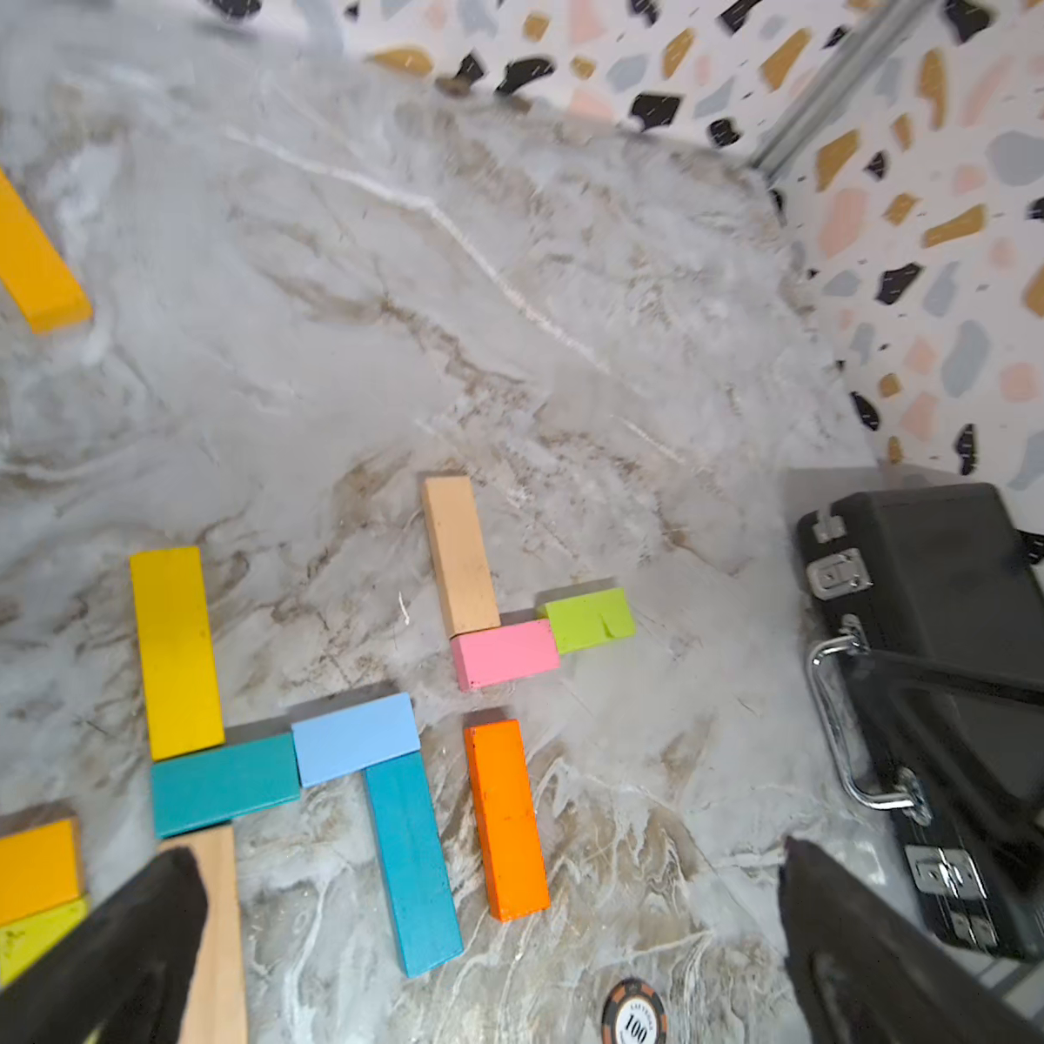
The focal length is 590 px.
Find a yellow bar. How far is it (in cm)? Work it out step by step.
Location: (172, 652)
Edge pixels: (162, 550), (189, 753)
Span in pixels = √((189 − 162)² + (753 − 550)²) = 205 px
Actual span ≈ 9.0 cm
Depth = focal length × actual span ÷ span in pixels = 590 × 9.0 ÷ 205 = 25.9 cm
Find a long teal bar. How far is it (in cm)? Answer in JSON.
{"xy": [414, 861], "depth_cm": 28.4}
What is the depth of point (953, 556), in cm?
45.3
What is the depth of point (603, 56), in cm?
53.4
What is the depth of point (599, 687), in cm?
37.0
